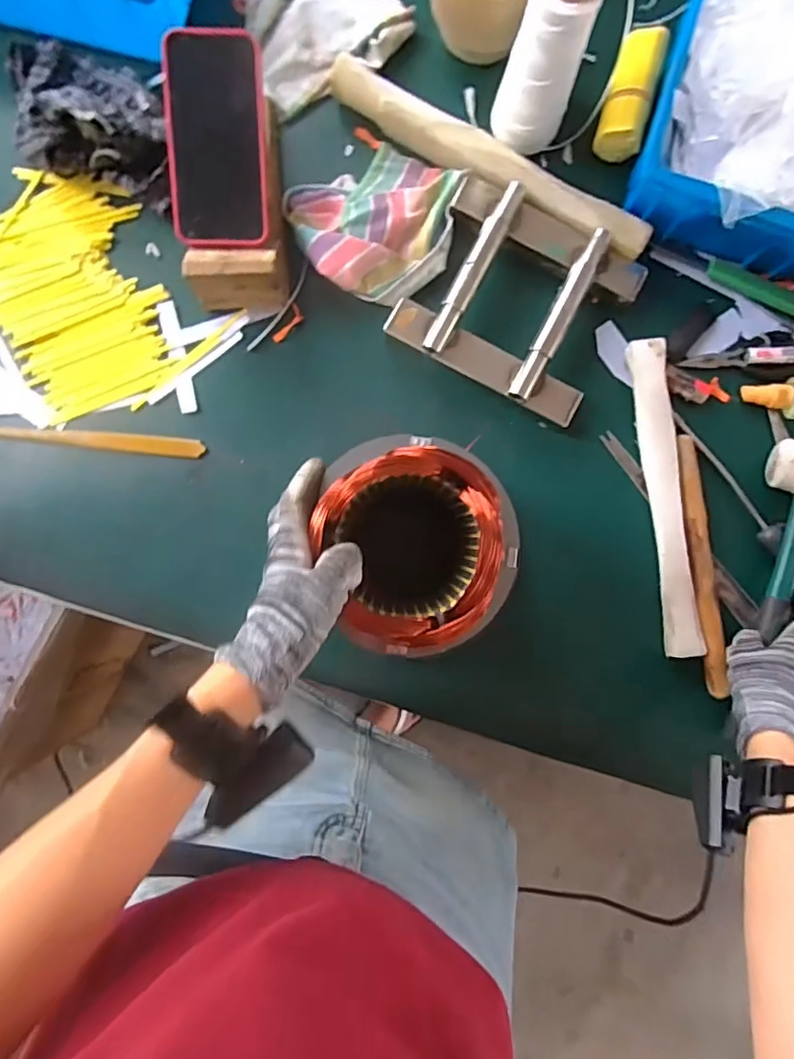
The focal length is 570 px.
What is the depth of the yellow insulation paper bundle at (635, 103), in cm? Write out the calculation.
Edge pixels: (650, 26), (612, 164)
True span ≈ 13.9 cm
Span in pixels = √((650 − 612)² + (164 − 26)²) = 143 px
Distance = focal length × true span / span in pixels = 570 × 13.9 / 143 = 55.4 cm
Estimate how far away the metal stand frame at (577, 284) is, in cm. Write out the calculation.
Edge pixels: (394, 307), (579, 407)
True span ≈ 20.2 cm
Span in pixels = √((579 − 394)² + (407 − 307)²) = 210 px
Distance = focal length × true span / span in pixels = 570 × 20.2 / 210 = 54.8 cm
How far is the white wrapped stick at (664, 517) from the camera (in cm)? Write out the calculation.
Edge pixels: (644, 339), (686, 657)
True span ≈ 30.8 cm
Span in pixels = √((686 − 644)² + (657 − 339)²) = 321 px
Distance = focal length × true span / span in pixels = 570 × 30.8 / 321 = 54.7 cm
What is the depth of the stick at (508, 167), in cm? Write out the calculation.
Edge pixels: (330, 74), (642, 252)
True span ≈ 34.8 cm
Span in pixels = √((642 − 330)² + (252 − 74)²) = 359 px
Distance = focal length × true span / span in pixels = 570 × 34.8 / 359 = 55.3 cm
